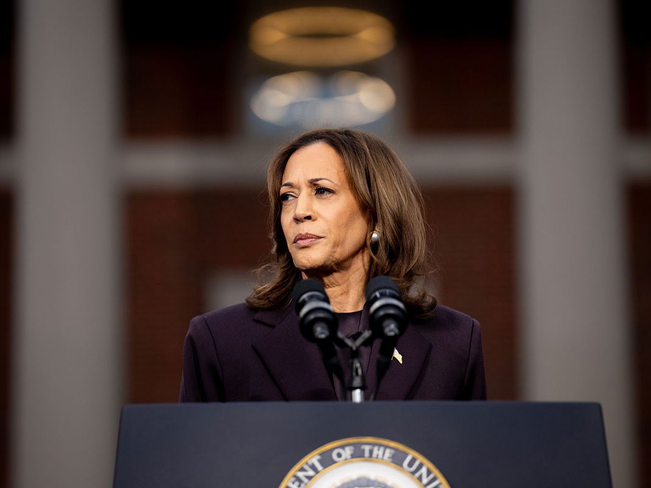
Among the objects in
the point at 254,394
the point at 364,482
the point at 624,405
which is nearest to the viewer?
the point at 364,482

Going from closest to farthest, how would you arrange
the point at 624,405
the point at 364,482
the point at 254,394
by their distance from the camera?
the point at 364,482 < the point at 254,394 < the point at 624,405

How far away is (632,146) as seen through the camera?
58.3 feet

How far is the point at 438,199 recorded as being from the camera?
1780 centimetres

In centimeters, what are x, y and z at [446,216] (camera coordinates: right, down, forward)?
(121, -28, 1778)

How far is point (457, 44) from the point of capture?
60.7 ft

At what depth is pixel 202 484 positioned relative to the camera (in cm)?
337

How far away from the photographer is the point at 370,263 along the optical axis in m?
5.18

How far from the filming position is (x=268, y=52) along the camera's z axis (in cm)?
1889

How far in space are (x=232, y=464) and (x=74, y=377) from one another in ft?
31.5

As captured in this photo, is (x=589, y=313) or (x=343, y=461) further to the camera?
(x=589, y=313)

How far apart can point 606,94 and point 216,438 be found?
10570 millimetres

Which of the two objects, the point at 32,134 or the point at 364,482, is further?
the point at 32,134

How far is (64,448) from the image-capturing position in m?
12.6

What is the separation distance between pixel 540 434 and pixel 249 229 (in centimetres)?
1445

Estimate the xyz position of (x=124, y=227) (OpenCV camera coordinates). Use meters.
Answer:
(-1.99, -0.16, 17.59)

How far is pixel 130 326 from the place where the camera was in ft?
57.2

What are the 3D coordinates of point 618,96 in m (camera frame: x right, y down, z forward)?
(2.29, -1.15, 13.88)

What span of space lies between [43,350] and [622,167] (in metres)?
4.85

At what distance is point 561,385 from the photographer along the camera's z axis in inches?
502

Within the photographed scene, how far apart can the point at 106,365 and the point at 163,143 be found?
4.99 meters

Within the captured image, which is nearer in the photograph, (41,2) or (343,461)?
(343,461)

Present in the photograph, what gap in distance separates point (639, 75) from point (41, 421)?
8.27 m
